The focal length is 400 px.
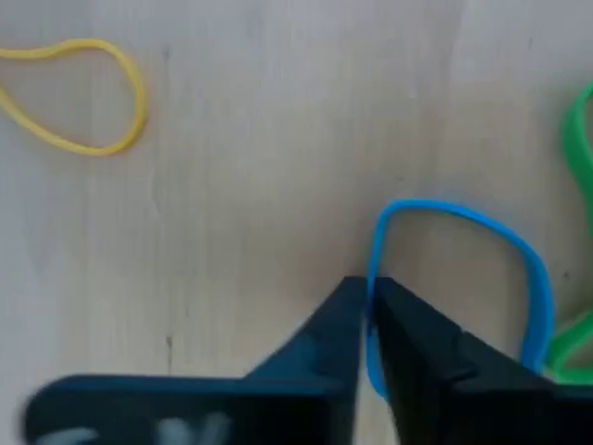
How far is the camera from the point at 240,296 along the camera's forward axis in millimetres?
111

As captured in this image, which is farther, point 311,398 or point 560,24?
point 560,24

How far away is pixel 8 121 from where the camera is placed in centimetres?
11.4

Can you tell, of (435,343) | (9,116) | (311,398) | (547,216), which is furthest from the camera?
(9,116)

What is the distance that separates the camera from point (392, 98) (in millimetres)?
95

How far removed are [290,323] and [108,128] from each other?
7.1 centimetres

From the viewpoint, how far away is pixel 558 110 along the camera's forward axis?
0.088 m

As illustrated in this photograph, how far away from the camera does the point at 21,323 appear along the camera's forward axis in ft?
0.411

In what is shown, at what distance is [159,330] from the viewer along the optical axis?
0.384 ft

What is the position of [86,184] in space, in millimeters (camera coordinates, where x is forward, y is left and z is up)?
(113, 57, 10)

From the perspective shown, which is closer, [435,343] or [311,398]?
[311,398]

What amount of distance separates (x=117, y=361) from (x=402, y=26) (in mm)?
120

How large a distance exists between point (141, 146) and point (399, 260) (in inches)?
2.91

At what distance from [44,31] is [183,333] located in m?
0.088

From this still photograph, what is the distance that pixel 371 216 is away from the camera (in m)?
0.100

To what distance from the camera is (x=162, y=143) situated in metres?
0.107

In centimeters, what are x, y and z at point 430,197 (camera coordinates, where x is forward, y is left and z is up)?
(9.7, -3.3, 0.6)

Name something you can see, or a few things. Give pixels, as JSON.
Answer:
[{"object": "blue rubber band", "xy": [501, 247]}]
